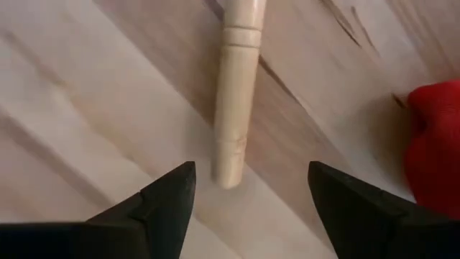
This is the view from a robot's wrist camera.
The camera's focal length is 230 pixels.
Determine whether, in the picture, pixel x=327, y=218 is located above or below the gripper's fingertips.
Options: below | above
below
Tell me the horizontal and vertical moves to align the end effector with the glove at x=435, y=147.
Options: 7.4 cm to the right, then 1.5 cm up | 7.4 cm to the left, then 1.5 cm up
7.4 cm to the right, then 1.5 cm up
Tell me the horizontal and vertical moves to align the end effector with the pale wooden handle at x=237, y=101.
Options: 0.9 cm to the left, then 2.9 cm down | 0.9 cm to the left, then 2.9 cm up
0.9 cm to the left, then 2.9 cm up
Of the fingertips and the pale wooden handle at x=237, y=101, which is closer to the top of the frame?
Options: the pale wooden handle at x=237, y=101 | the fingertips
the pale wooden handle at x=237, y=101
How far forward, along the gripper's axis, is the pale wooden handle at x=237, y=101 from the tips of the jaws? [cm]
1.4 cm
